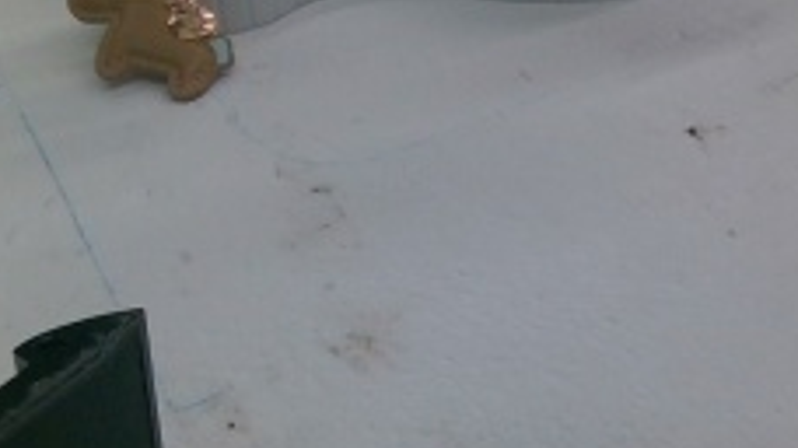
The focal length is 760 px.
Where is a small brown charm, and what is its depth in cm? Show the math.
Pixel: (162, 43)
Edge pixels: (96, 61), (203, 7)
Apparent span = √((203 − 96)² + (61 − 7)²) = 120 px
Actual span ≈ 3.8 cm
Distance from the camera = focal length × actual span ÷ apparent span = 760 × 3.8 ÷ 120 = 24.1 cm
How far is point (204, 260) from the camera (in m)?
0.19
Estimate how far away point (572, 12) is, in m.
0.28
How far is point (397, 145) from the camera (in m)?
0.23
